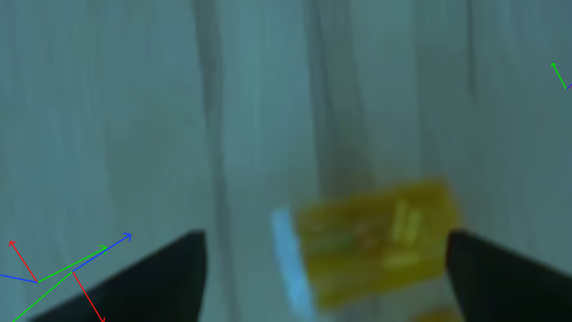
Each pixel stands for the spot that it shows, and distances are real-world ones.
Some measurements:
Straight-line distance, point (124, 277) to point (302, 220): 11 cm.
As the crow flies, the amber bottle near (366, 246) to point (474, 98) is 8 cm.
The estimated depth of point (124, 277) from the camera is 8 cm.
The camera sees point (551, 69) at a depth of 18 cm.
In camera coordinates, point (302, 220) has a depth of 18 cm.
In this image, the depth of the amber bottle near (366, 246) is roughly 17 cm.
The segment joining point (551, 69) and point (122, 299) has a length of 19 cm.
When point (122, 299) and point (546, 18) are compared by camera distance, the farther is point (546, 18).
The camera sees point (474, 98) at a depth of 18 cm.
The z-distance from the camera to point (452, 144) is 18 cm.
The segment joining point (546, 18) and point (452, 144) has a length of 7 cm.
